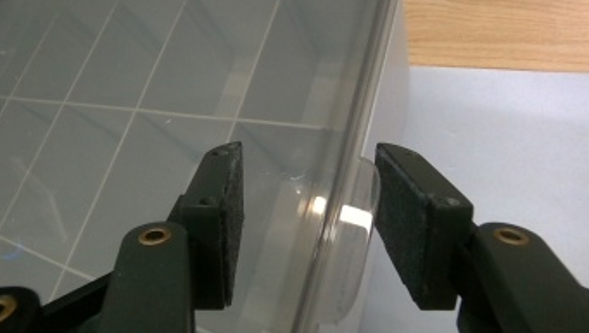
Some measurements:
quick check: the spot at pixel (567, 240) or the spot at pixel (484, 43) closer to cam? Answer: That's the spot at pixel (567, 240).
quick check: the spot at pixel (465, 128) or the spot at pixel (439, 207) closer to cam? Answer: That's the spot at pixel (439, 207).
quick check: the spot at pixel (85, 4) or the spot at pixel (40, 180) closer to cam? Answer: That's the spot at pixel (40, 180).
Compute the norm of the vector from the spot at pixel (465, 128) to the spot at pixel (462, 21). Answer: approx 8.3 centimetres
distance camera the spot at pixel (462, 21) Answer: Maybe 22.2 centimetres.
